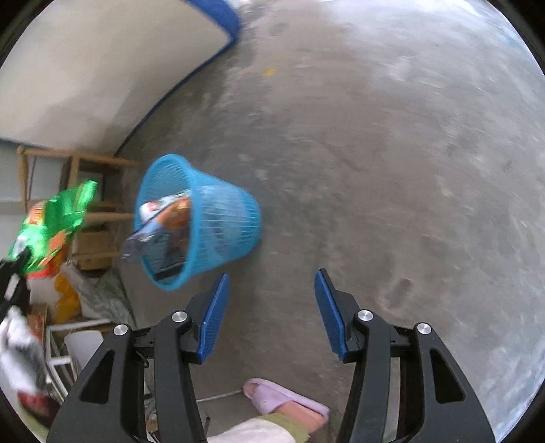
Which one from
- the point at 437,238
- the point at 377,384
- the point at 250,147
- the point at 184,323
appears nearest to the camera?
the point at 377,384

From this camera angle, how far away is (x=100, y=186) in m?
1.30

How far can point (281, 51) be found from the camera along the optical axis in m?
0.45

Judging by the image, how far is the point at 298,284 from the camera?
1.439 ft

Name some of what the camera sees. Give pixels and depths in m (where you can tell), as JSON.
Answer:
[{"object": "pale pink slipper", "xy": [266, 397], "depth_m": 0.422}, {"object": "green wrapper", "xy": [55, 224]}, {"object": "basket", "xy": [221, 222], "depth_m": 0.356}]

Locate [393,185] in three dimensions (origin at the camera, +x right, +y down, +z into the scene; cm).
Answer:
(22.5, -7.4, 33.1)

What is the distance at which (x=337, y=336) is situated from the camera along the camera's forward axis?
7.2 centimetres

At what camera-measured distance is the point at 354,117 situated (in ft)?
1.19

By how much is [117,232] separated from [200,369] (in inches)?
39.88

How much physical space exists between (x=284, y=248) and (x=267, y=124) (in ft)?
1.00

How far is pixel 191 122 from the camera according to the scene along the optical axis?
660mm

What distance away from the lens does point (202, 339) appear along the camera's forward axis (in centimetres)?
6.6

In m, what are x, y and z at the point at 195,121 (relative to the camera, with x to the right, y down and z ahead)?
(-0.269, -0.371, 0.650)

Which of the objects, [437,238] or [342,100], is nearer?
[437,238]

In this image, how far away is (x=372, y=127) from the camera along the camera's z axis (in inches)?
13.60

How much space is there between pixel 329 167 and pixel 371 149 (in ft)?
0.31

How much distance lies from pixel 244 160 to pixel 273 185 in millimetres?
118

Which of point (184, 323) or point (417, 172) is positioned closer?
point (184, 323)
